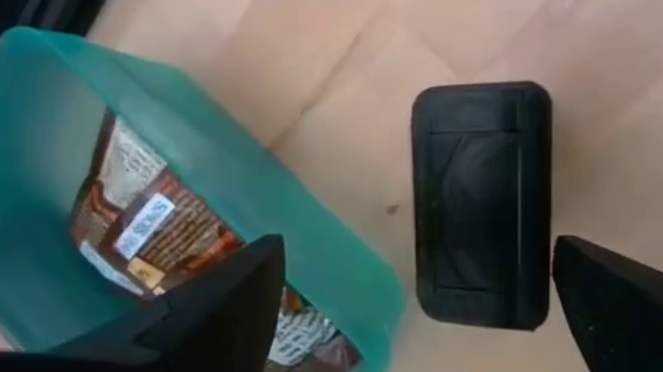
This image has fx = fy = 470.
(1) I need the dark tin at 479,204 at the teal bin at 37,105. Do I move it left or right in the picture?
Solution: Left
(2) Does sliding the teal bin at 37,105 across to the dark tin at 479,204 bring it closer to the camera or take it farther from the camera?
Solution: Closer
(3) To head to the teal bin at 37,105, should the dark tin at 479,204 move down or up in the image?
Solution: Up
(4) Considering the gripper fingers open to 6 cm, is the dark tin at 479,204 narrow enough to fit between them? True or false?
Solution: True
